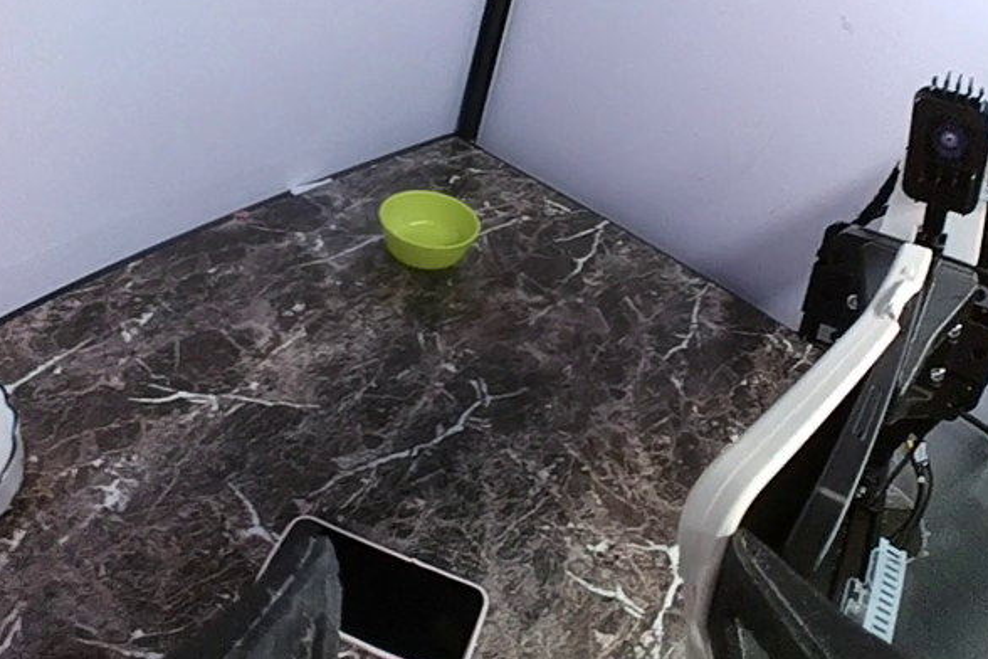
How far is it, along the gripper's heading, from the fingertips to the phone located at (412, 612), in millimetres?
150 millimetres.
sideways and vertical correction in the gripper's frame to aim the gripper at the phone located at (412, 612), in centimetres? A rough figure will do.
Left by 7 centimetres / down by 27 centimetres.
